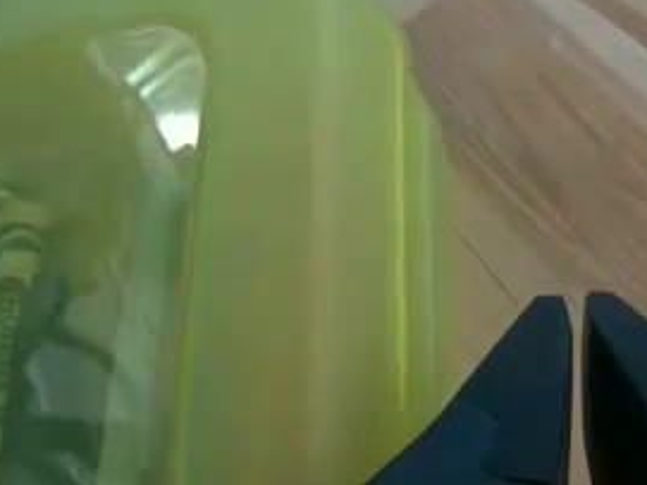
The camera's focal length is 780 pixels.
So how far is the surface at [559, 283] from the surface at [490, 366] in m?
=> Best guess: 0.050m.
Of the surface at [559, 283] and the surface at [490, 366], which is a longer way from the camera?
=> The more distant is the surface at [559, 283].
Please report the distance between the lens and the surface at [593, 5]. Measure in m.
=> 0.141m from the camera.
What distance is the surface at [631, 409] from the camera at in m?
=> 0.069m or so.
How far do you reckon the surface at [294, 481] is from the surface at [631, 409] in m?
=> I get 0.065m.
